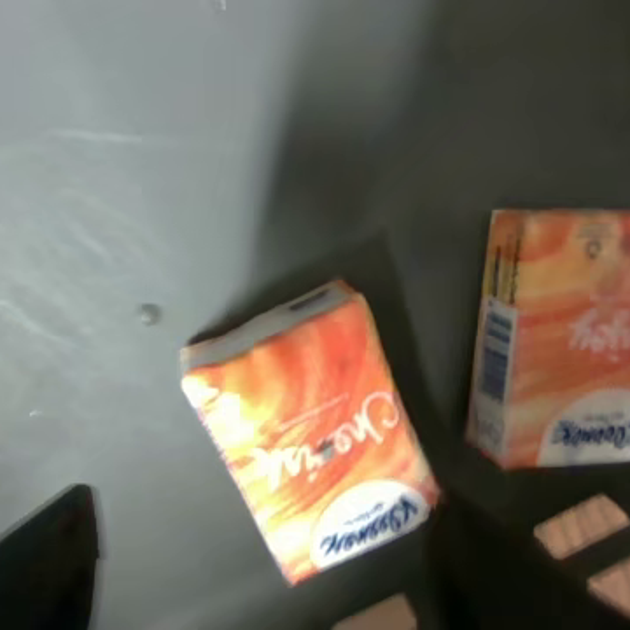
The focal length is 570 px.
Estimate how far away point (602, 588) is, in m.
0.158
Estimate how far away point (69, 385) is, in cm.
16.9
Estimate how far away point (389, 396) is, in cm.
14.7
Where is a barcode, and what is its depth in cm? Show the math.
Position in the image: (501, 326)
Edges: (492, 397), (499, 313)
Size in the image = √((499 - 492)² + (397 - 313)²) = 84 px
Actual size ≈ 2.5 cm
Distance = focal length × actual size / size in the image = 570 × 2.5 / 84 = 17.0 cm
